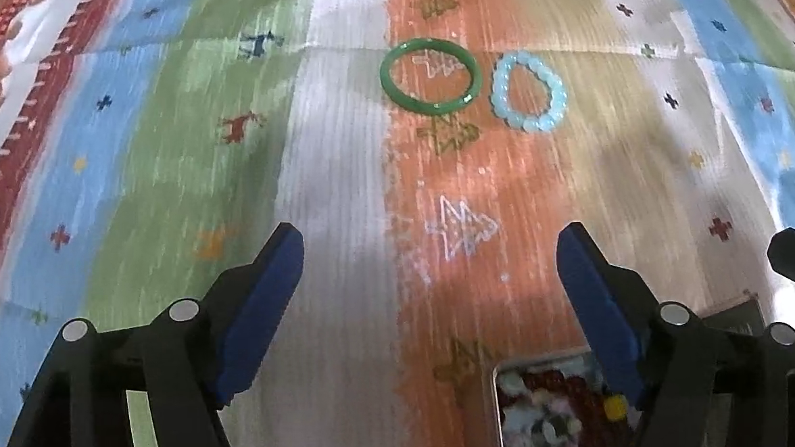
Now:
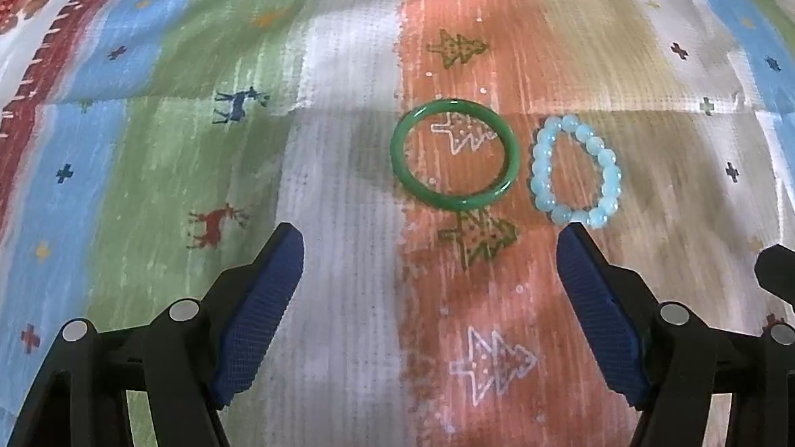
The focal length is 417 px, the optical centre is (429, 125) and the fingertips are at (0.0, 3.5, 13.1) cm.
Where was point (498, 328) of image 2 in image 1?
[465, 200]
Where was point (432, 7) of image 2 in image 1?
out of view
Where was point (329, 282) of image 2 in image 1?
[330, 162]
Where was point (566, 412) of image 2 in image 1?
[526, 275]
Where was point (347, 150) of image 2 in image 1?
[346, 74]
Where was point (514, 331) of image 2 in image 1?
[478, 202]
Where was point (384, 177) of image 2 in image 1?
[375, 92]
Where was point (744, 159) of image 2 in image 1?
[683, 92]
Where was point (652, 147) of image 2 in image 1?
[596, 77]
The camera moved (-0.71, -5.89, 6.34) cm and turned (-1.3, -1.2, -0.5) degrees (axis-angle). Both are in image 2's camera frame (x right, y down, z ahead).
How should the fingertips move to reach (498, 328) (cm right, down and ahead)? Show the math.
Match in image 1: (465, 200)
Lens distortion: too large to triangulate
Estimated depth ≈ 18.2 cm
Right of the camera ≈ 3.3 cm
Down from the camera ≈ 9.8 cm
From the fingertips = (right, down, depth) - fingertips = (3.3, 9.8, 18.2) - (0.0, 3.5, 13.1) = (3.3, 6.3, 5.1) cm
Would closing now pinch that exact spot? no
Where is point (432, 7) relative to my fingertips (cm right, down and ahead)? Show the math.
Match in image 1: out of view, so can't triangulate
Estimated depth ≈ 31.0 cm
Right of the camera ≈ 0.3 cm
Down from the camera ≈ -9.0 cm
From the fingertips = (right, down, depth) - fingertips = (0.3, -9.0, 31.0) - (0.0, 3.5, 13.1) = (0.3, -12.5, 17.9) cm
Would closing now pinch that exact spot? no
